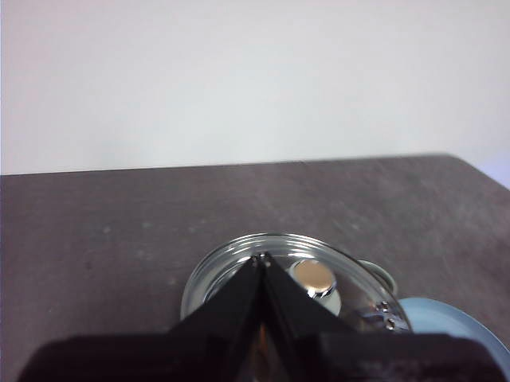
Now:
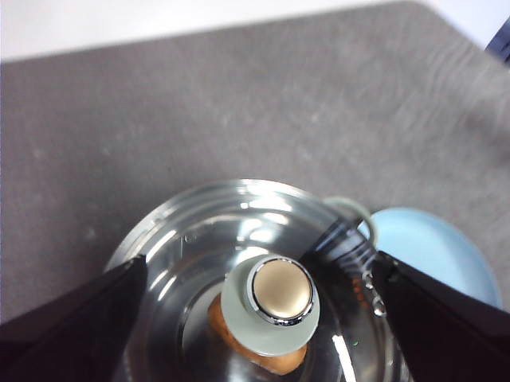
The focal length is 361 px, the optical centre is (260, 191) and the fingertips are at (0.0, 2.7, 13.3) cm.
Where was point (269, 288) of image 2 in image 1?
[303, 274]
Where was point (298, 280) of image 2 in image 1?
[324, 273]
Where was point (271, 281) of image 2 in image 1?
[306, 270]
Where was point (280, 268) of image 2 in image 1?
[312, 265]
